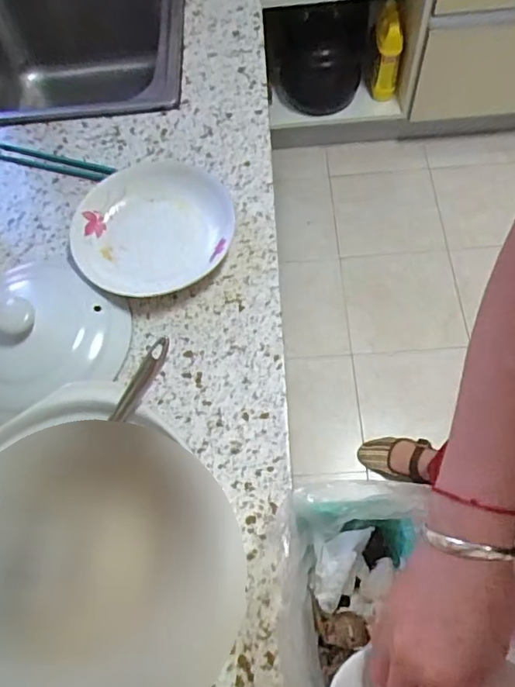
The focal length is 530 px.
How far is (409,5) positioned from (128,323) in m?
1.265

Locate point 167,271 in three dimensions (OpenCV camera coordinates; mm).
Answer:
(-93, -74, 548)

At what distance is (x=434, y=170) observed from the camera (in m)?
1.548

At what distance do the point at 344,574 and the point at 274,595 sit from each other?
3.30 inches

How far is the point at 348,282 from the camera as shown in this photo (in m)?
1.437

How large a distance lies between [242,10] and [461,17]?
801 millimetres

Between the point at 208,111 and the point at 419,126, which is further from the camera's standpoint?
the point at 419,126

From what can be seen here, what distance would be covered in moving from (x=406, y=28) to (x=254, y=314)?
3.989 feet

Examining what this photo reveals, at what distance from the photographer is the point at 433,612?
317 mm

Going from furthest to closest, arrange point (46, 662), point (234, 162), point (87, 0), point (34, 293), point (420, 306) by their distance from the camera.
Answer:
point (420, 306), point (87, 0), point (234, 162), point (34, 293), point (46, 662)

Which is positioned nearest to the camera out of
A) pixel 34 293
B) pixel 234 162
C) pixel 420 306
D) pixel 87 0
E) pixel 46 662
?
pixel 46 662

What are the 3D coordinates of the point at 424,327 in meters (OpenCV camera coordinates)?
(0.417, -0.040, 1.322)

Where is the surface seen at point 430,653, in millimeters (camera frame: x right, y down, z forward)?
(101, 181, 309)

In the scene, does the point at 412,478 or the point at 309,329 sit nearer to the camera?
the point at 412,478

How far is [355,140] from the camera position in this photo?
160.0 cm

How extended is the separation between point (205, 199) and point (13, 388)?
272 mm

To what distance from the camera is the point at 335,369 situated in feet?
4.306

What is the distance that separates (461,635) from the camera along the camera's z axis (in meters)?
0.302

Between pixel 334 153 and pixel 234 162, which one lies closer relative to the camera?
pixel 234 162

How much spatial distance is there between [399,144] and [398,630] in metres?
1.514

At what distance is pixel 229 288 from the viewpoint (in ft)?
1.788

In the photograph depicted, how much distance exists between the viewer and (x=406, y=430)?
1.219m

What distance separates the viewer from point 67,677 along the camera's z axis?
0.370 m
